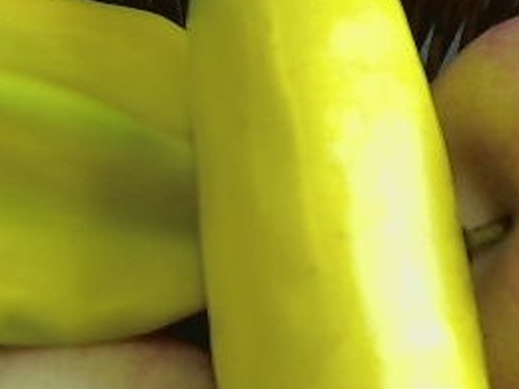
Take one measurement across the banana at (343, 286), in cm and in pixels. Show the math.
True size ≈ 3.8 cm
Endpoints: (209, 296), (468, 277)
Size in the image = √((468 - 209)² + (296 - 277)²) = 260 px
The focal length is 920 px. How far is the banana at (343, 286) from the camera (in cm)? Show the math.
Distance from the camera = focal length × true size / size in the image = 920 × 3.8 / 260 = 13.4 cm
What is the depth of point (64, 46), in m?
0.161
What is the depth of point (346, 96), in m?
0.129
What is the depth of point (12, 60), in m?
0.157
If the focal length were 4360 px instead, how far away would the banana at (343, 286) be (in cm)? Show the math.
Distance from the camera = focal length × true size / size in the image = 4360 × 3.8 / 260 = 63.7 cm
